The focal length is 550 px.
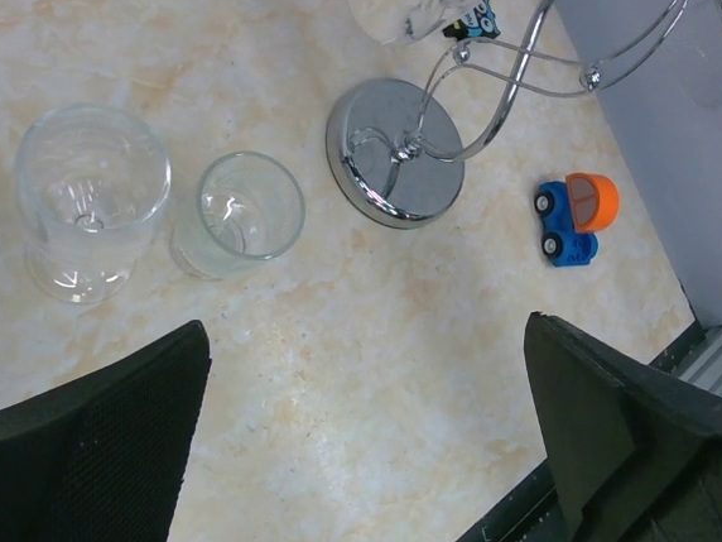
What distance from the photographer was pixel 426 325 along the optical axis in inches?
19.99

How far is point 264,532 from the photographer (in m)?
0.405

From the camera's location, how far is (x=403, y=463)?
470 millimetres

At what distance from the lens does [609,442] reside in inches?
3.85

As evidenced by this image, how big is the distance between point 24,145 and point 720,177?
30.09 inches

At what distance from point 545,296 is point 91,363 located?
1.449ft

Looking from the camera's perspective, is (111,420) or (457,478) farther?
(457,478)

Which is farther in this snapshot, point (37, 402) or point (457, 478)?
point (457, 478)

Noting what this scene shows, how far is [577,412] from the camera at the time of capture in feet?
0.366

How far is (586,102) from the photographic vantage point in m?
0.692

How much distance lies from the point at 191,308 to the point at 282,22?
27.6 cm

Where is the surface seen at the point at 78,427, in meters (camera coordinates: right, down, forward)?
(-0.043, 0.024, 0.084)

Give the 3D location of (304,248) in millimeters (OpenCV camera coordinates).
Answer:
(-47, -19, 464)

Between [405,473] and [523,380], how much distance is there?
0.533 ft

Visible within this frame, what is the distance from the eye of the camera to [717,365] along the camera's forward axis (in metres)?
0.714

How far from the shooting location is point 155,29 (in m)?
0.438

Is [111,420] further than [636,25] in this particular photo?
No
